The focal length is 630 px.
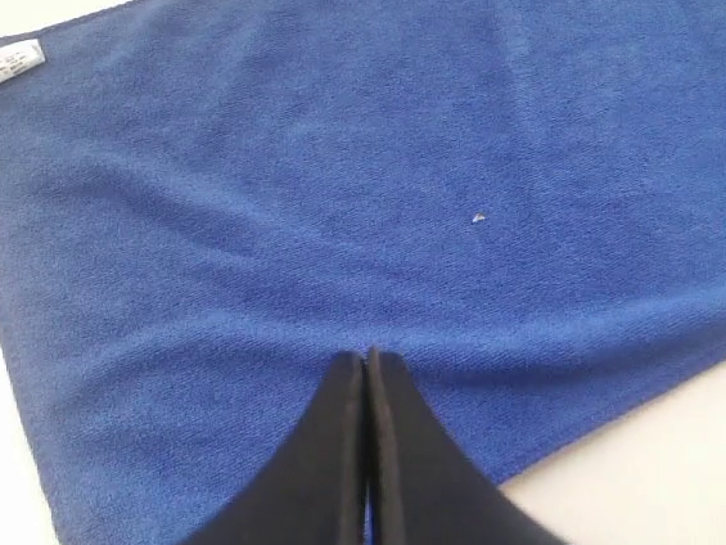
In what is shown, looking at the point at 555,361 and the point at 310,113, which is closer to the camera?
the point at 555,361

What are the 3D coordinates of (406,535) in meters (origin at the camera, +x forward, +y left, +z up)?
(0.065, -0.004, -0.026)

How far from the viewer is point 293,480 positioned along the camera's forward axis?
7.7 centimetres

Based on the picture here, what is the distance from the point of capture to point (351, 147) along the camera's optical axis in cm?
28.1

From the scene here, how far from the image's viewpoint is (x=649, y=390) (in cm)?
23.6

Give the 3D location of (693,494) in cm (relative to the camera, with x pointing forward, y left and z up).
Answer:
(23.1, -11.6, -7.7)

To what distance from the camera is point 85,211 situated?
279 millimetres

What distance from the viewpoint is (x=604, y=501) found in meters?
0.23

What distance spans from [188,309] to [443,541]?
0.21 m

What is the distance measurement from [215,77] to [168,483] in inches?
7.27

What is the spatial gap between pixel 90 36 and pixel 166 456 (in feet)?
0.72

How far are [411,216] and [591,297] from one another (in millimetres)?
78

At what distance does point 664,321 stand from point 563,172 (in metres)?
0.07

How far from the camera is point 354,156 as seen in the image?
27.9cm

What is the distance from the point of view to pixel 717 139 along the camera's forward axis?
0.27 metres

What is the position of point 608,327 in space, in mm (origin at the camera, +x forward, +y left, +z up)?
(243, -92, -20)

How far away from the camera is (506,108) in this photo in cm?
28.3

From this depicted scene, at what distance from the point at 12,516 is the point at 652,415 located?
23.7 cm

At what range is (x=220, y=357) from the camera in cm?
24.3

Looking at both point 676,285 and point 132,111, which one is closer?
point 676,285

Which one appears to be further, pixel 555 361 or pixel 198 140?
pixel 198 140
